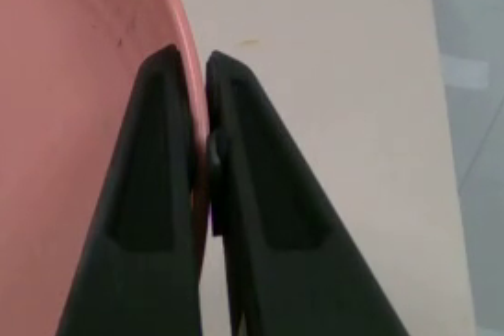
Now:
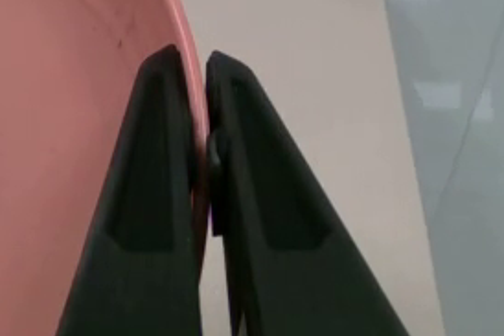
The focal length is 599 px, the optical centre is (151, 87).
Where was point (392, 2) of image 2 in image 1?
out of view
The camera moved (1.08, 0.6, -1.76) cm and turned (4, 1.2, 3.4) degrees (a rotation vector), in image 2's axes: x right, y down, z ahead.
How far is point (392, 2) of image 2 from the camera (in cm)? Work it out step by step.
Match in image 1: out of view, so can't triangulate
Depth by eye ≈ 70.2 cm
